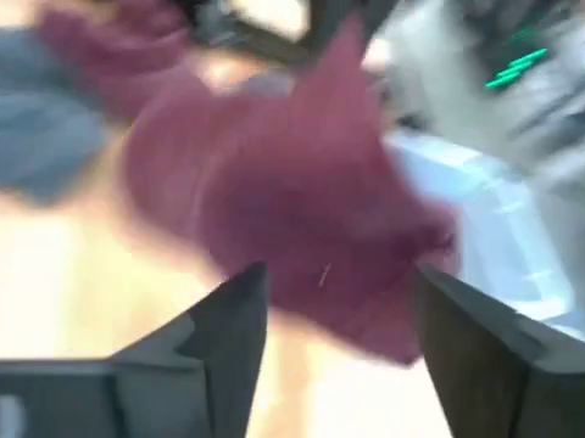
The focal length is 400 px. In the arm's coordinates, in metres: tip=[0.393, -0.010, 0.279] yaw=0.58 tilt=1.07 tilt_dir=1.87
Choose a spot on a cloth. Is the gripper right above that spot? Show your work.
Cloth: at (10, 123)
Spot straight below the gripper: (163, 431)
Gap right in the image ~ -0.187 m
Gap up in the image ~ 0.224 m
Image right, in the arm's axes = (cos(yaw), sin(yaw)) = (cos(0.58), sin(0.58)) = (0.836, 0.548)
Image up, in the arm's axes = (-sin(yaw), cos(yaw)) = (-0.548, 0.836)
Move = gap right * image right + gap up * image up = -0.187 * (0.836, 0.548) + 0.224 * (-0.548, 0.836) = (-0.279, 0.085) m
Goal = tip + move = (0.393, -0.010) + (-0.279, 0.085) = (0.114, 0.075) m
Distance to move = sqrt((-0.279)**2 + 0.085**2) = 0.292 m
Lined up (within 0.02 m)? 0.292 >= 0.02, so no
